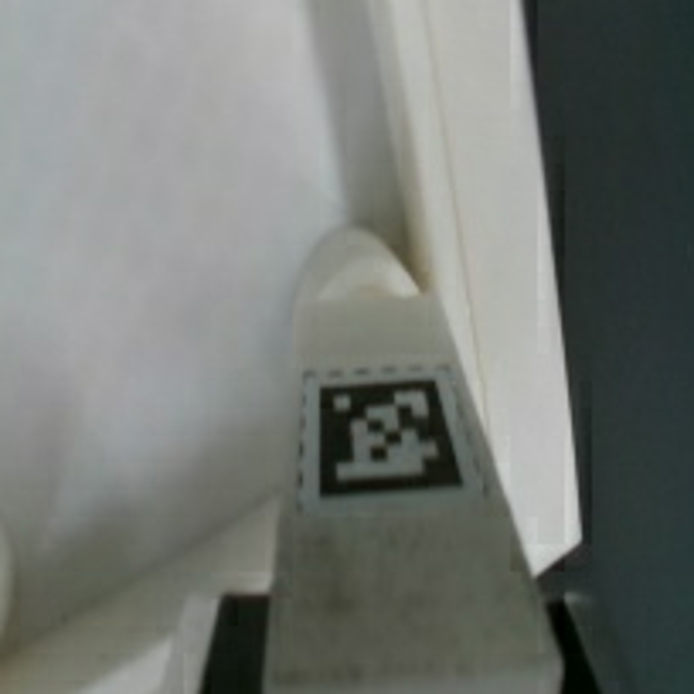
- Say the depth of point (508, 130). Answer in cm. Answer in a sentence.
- Point (508, 130) sits 12.1 cm from the camera.
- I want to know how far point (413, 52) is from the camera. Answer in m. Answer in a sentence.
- The distance from the camera to point (413, 52) is 0.116 m.
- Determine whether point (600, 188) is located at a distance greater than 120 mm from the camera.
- yes
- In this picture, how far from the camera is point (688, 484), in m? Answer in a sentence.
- In this image, the depth of point (688, 484) is roughly 0.178 m.
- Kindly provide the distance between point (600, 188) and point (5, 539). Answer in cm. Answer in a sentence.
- Measured in 3D, the distance from point (600, 188) to point (5, 539) is 17.6 cm.
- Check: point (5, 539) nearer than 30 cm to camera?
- yes
